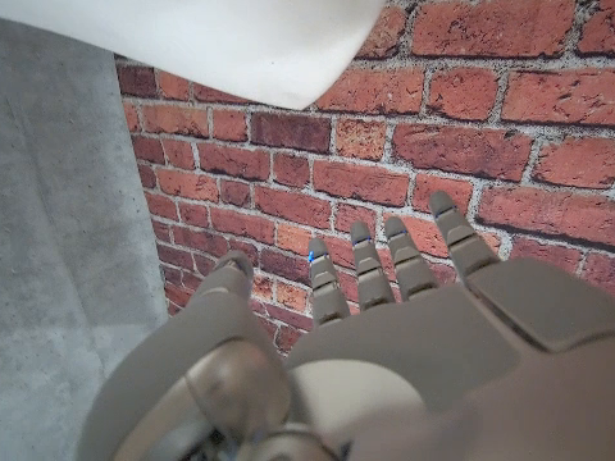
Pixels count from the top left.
Input: Find the distance between the spot at pixel [277, 314] and the camera.
a) 28.4 inches b) 18.8 inches c) 42.9 inches d) 12.5 inches
Output: a
Input: Along the viewing direction, how far away is the spot at pixel [58, 215]?
a) 6.5 inches b) 13.7 inches c) 28.8 inches
Output: c
Input: Compute the norm of the vector from the spot at pixel [58, 215] to the spot at pixel [277, 314].
a) 12.6 inches b) 21.9 inches
Output: b
